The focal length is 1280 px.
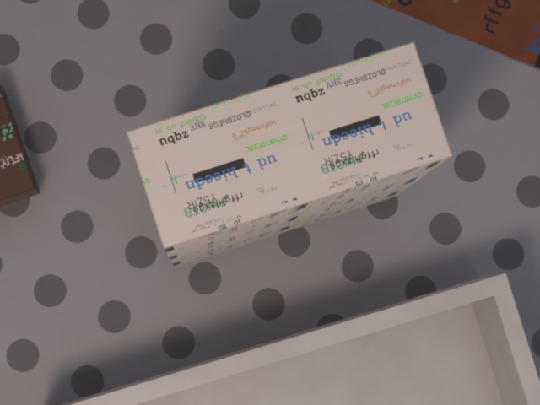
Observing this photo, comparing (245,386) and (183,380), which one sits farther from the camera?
(245,386)

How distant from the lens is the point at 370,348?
84.1 cm

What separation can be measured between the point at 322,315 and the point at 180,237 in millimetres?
228

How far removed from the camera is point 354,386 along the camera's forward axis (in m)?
0.838

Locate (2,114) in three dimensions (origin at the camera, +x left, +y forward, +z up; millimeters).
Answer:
(171, 819, 56)

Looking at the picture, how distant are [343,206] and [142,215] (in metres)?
0.146

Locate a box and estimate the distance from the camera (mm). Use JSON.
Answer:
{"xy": [289, 153], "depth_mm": 646}

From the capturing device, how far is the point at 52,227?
0.842 meters

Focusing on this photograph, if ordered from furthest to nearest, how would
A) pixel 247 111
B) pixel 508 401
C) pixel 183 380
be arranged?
1. pixel 508 401
2. pixel 183 380
3. pixel 247 111

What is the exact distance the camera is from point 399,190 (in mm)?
798

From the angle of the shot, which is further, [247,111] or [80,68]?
[80,68]

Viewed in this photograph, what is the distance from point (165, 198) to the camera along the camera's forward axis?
641 millimetres

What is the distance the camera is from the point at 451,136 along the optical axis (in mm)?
861

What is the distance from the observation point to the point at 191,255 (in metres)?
0.771

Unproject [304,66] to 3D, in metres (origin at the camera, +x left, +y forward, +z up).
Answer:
(-0.023, 0.861, 0.091)

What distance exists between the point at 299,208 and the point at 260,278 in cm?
17.7

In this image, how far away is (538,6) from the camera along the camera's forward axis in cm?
163.5

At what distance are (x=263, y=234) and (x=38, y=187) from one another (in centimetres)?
15.6
